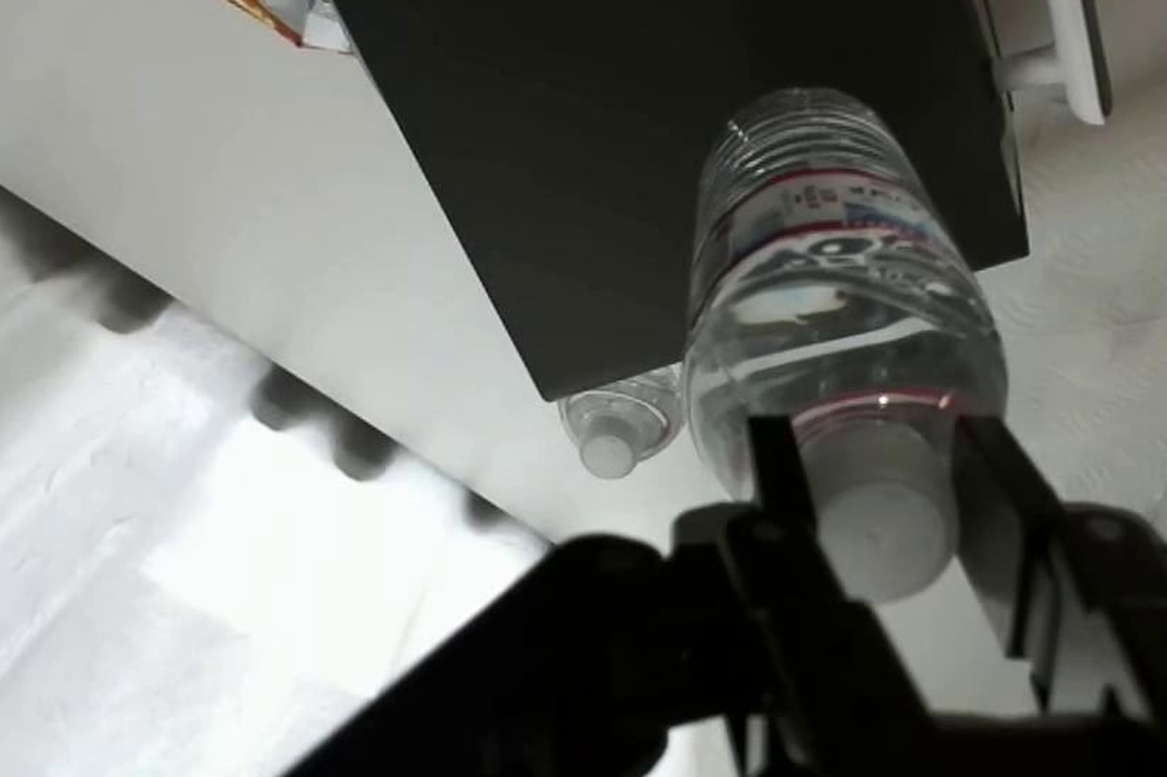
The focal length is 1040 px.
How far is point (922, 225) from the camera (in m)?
0.21
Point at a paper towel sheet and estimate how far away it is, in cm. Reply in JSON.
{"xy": [1133, 305], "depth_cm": 58.6}
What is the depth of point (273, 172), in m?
0.56
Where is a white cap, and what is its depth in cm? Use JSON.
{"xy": [887, 518], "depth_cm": 15.9}
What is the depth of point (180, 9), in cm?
51.8
